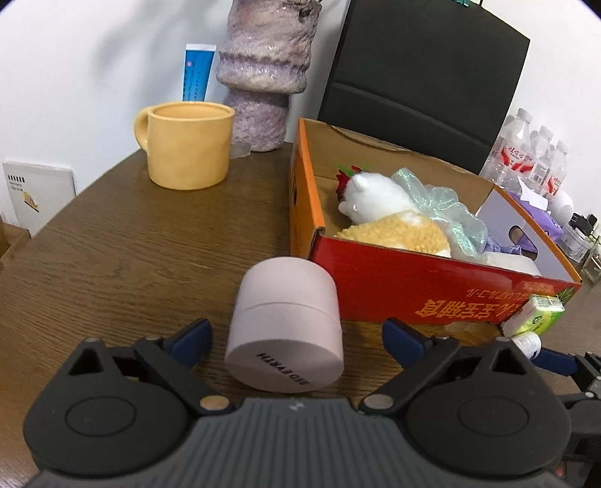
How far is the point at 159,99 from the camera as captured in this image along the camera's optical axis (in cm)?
43.1

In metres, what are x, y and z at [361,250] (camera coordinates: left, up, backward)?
(-0.032, 0.001, -0.139)

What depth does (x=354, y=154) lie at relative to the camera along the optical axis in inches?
13.03

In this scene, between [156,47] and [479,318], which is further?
[156,47]

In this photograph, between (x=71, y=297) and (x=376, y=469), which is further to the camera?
(x=71, y=297)

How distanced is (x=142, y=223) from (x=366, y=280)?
18.8cm

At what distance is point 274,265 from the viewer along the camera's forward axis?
0.132 meters

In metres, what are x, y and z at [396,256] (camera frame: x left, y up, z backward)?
(-0.052, -0.002, -0.142)

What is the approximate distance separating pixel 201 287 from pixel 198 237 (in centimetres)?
5.5

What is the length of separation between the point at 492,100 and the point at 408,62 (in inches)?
5.32

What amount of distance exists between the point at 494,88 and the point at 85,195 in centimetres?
52.3

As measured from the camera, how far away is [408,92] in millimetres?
298

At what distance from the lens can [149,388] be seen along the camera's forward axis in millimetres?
59

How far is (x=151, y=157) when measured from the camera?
0.818 ft

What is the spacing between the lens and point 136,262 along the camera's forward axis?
7.18 inches

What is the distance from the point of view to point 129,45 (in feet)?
1.164

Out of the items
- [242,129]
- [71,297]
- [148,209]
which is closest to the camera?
[71,297]
